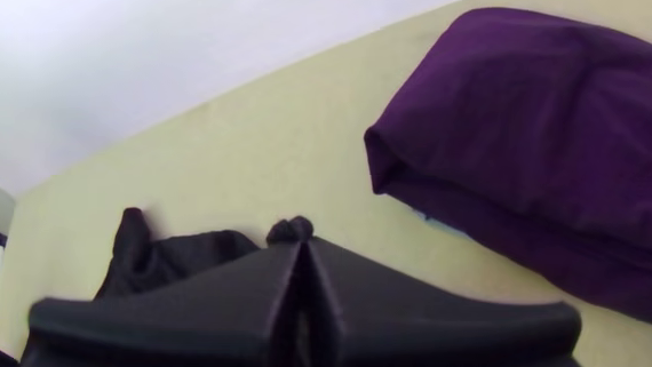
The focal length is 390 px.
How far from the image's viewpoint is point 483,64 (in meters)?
0.242

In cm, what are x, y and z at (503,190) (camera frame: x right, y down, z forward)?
(11.1, 0.6, 22.8)

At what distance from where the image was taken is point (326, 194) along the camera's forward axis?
0.350m

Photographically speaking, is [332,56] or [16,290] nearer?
[332,56]

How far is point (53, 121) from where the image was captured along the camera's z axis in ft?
2.248

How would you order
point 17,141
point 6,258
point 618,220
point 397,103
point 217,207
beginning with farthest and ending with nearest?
point 17,141
point 6,258
point 217,207
point 397,103
point 618,220

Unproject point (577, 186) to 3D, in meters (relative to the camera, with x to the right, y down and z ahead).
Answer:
(0.152, 0.006, 0.204)

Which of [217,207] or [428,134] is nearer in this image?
[428,134]

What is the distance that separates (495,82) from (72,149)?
0.881 metres

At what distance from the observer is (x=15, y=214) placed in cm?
68.2

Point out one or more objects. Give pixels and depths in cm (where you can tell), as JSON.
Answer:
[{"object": "folded dark purple cloth", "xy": [581, 134], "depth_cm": 21.0}, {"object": "shirt", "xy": [289, 230]}]

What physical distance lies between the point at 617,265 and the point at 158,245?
1.351 feet

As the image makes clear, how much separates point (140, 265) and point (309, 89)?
0.885ft

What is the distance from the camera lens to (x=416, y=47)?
38.0cm

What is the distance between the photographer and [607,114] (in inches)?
7.99

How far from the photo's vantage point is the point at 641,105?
0.189m

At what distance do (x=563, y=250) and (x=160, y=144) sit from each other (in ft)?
1.591

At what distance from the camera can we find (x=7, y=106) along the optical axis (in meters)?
0.635
